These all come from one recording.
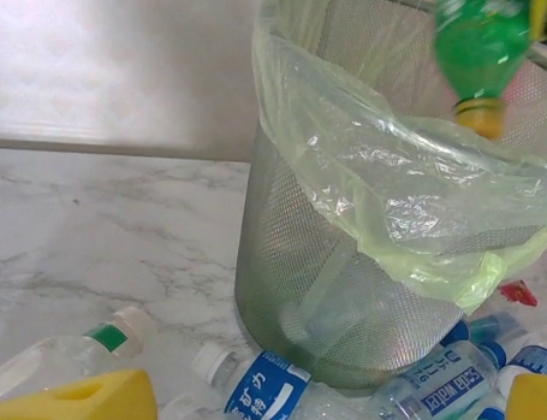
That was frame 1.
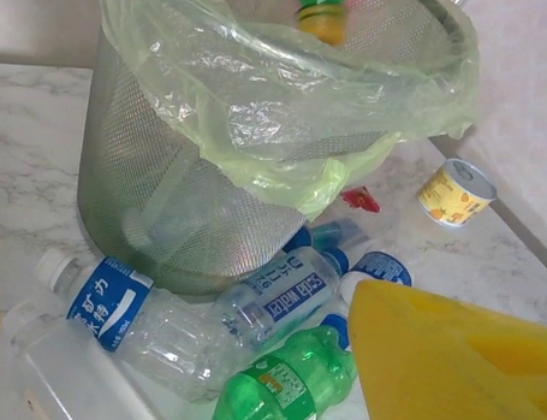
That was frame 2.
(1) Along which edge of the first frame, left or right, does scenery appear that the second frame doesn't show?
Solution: left
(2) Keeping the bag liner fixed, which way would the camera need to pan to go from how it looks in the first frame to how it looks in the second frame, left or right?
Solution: right
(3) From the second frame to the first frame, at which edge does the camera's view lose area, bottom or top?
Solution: bottom
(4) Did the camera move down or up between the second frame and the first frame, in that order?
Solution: up
